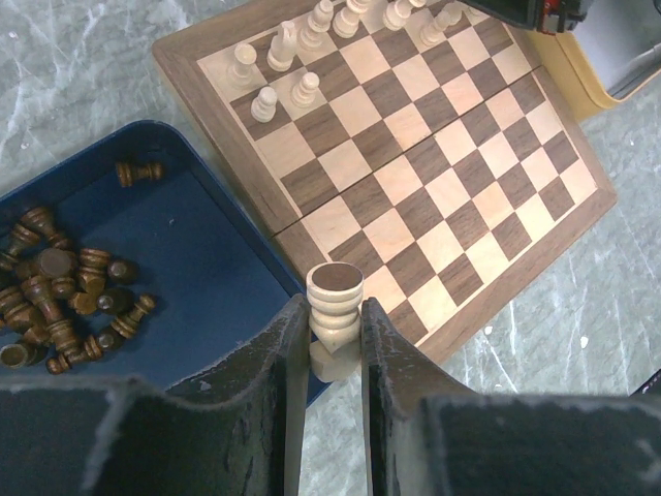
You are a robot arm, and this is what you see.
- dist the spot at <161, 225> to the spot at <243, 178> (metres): 0.062
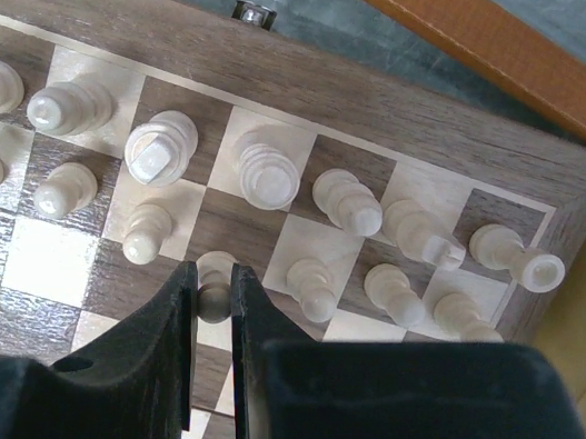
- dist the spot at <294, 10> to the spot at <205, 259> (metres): 0.098
